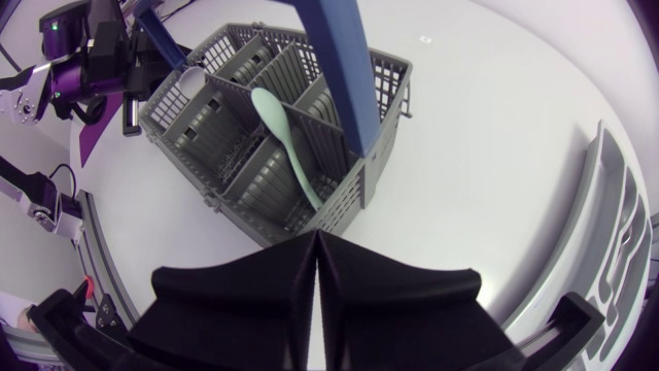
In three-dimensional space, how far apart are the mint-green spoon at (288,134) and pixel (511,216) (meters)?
0.243m
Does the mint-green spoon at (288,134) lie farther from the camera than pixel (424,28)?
no
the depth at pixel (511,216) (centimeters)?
18.9cm
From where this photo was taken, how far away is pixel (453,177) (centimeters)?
22.1cm
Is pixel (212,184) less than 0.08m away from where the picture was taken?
no
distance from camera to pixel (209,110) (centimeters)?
20.1cm
